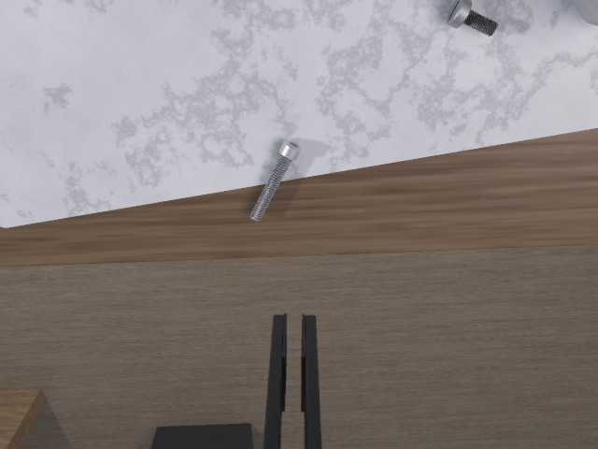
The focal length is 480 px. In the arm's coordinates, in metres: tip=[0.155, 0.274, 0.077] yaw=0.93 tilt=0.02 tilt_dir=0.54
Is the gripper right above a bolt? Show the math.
Bolt: pixel (276, 177)
Where the gripper would land: (291, 157)
Gap right in the picture ~ -0.009 m
Gap up in the picture ~ -0.009 m
Picture right, in the arm's axes = (cos(yaw), sin(yaw)) = (cos(0.93), sin(0.93)) = (0.598, 0.802)
Picture up, in the arm's axes = (-sin(yaw), cos(yaw)) = (-0.802, 0.598)
Move = gap right * picture right + gap up * picture up = -0.009 * (0.598, 0.802) + (-0.009) * (-0.802, 0.598) = (0.002, -0.013) m
Target = tip + move = (0.155, 0.274) + (0.002, -0.013) = (0.157, 0.261) m
Distance to move = sqrt(0.002**2 + (-0.013)**2) = 0.013 m
Lined up (within 0.02 m)? 0.013 < 0.02, so yes
